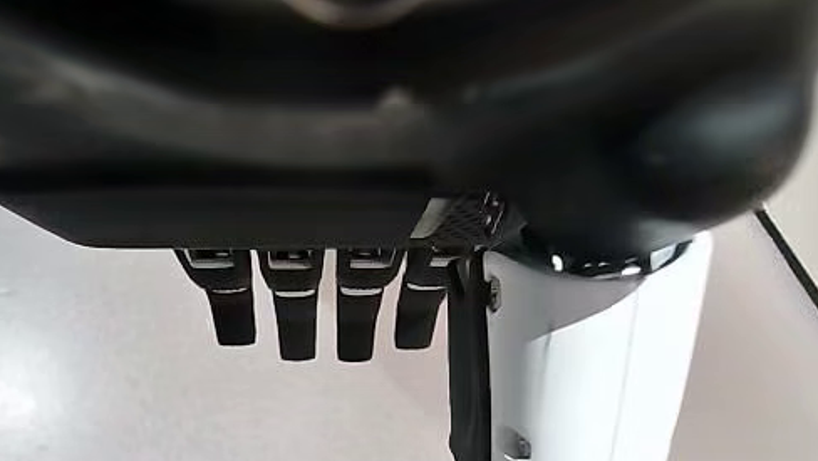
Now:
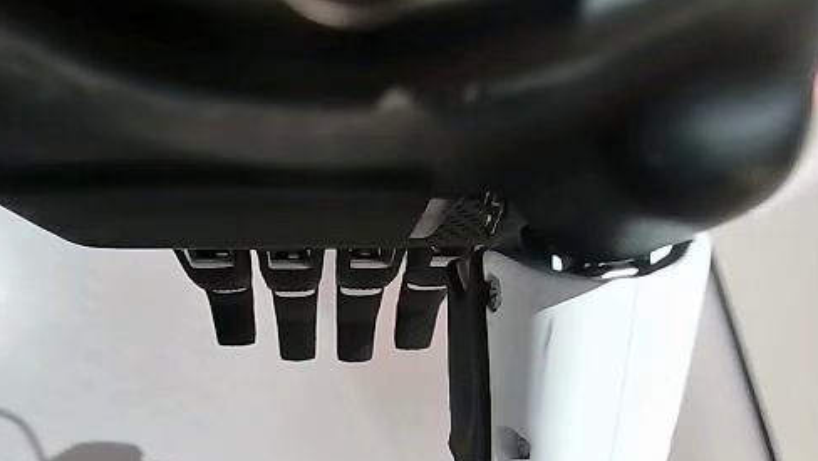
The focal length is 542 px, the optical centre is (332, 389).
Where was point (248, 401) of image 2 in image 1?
[294, 425]
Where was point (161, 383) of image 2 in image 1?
[207, 430]
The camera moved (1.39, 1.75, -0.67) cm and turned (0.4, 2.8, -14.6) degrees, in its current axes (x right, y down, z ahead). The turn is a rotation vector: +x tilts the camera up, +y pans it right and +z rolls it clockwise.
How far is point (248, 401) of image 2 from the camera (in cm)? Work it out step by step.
Same point in image 1: (294, 425)
Lens distortion: small
Corrected for the turn = (294, 425) rotated by (-0.4, -2.8, 14.6) degrees = (259, 415)
Parallax in y = 415 - 401 = 14 px
Pixels from centre = 415 - 389 = 26 px
Depth = (focal length * move down - pixels from centre * move ahead) / parallax = (542 * 1.75 - 26 * (-0.67)) / 14 = (948.5 - (-17.42)) / 14 = 965.92 / 14 = 69.0 cm
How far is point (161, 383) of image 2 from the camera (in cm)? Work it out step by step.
Same point in image 1: (207, 430)
Lens distortion: small
Corrected for the turn = (207, 430) rotated by (-0.4, -2.8, 14.6) degrees = (172, 398)
Parallax in y = 398 - 383 = 15 px
Pixels from centre = 398 - 389 = 9 px
Depth = (focal length * move down - pixels from centre * move ahead) / parallax = (542 * 1.75 - 9 * (-0.67)) / 15 = (948.5 - (-6.03)) / 15 = 954.53 / 15 = 63.6 cm
